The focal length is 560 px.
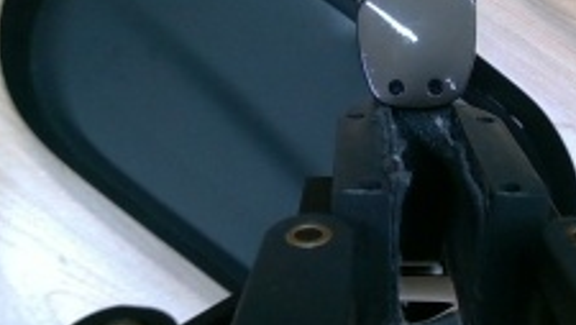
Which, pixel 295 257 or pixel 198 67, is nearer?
pixel 295 257

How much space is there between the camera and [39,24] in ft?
0.969

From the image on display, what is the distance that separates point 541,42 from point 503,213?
25.1cm

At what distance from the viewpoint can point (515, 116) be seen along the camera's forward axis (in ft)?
0.899

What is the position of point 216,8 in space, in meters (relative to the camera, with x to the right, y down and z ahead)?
(-0.036, -0.080, 0.292)

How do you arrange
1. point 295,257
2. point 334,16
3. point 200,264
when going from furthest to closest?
point 334,16, point 200,264, point 295,257

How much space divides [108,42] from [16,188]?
0.082 m

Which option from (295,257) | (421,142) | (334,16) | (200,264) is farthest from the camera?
(334,16)

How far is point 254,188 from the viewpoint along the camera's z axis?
28.0cm

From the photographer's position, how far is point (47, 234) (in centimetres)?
28.3

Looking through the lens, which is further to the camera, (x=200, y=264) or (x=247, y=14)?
(x=247, y=14)

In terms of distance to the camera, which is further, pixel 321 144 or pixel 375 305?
pixel 321 144

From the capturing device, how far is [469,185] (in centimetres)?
8.1

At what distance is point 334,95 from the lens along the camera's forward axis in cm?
28.4

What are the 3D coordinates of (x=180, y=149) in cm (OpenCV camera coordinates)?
(-5.1, -0.7, 28.4)

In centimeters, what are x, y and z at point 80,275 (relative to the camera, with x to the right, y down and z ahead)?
(-9.5, 5.2, 27.9)

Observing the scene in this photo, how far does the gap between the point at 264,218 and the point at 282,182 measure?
0.063 feet

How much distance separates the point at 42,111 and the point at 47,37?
0.039m

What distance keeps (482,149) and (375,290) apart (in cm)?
2.8

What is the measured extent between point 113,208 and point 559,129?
230 mm

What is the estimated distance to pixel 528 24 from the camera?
289mm

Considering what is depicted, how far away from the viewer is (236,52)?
0.289 meters

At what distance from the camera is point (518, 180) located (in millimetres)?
77
